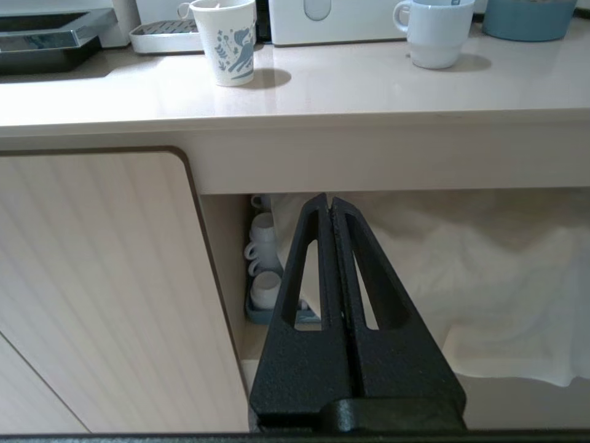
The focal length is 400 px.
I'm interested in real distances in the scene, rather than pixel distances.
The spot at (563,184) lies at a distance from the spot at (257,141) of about 0.378 m.
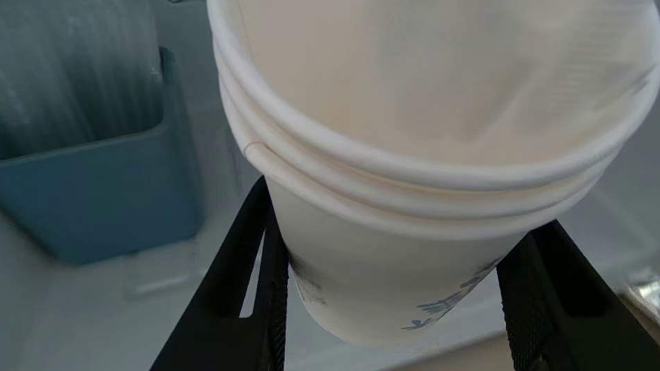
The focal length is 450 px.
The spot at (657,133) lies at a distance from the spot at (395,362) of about 0.170 m.
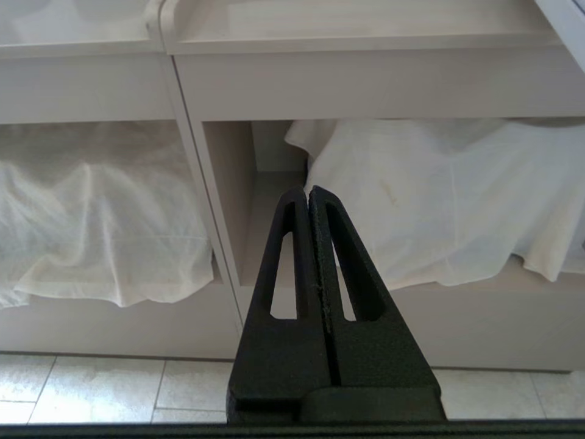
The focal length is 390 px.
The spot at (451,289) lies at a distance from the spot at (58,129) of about 0.861 m.
